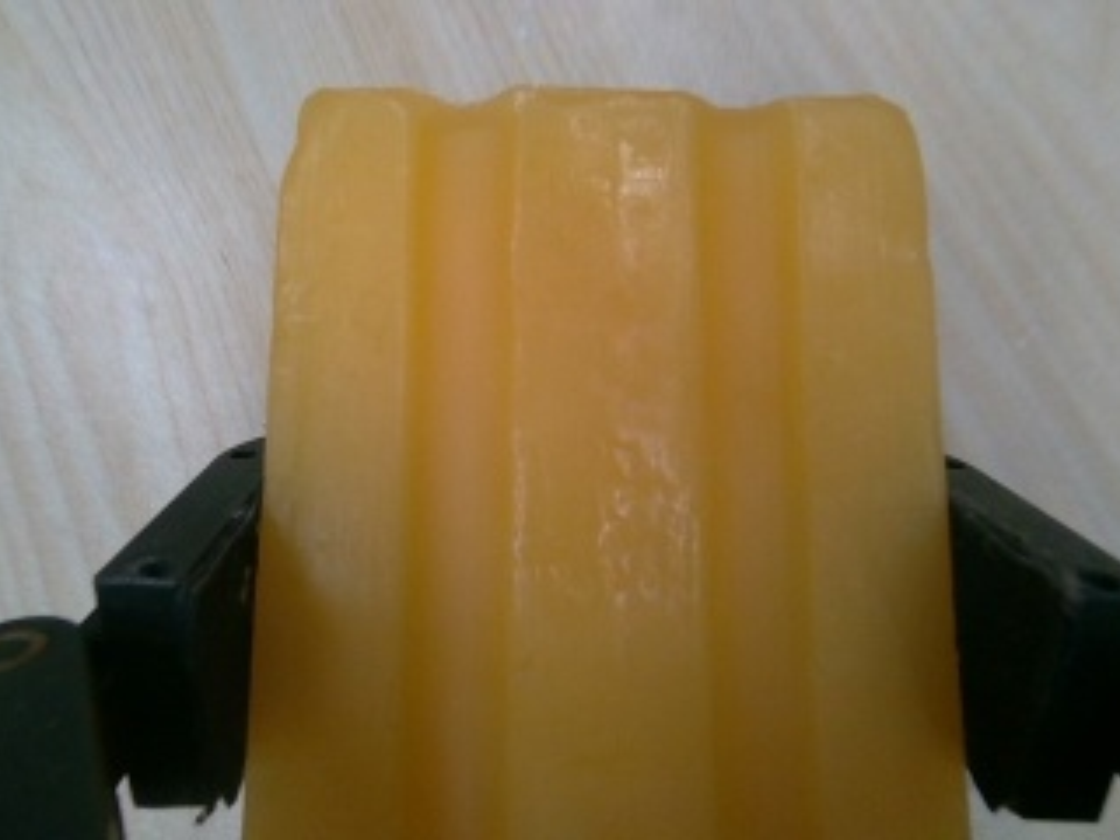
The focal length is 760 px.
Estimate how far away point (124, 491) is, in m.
0.112
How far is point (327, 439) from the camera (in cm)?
7.6
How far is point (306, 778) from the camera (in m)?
0.071
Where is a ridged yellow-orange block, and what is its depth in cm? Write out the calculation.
Pixel: (603, 631)
Edges: (271, 465), (939, 465)
Size in the image = 939 - 271 = 668 px
Actual size ≈ 6.7 cm
Distance from the camera = focal length * actual size / size in the image = 760 * 6.7 / 668 = 7.6 cm
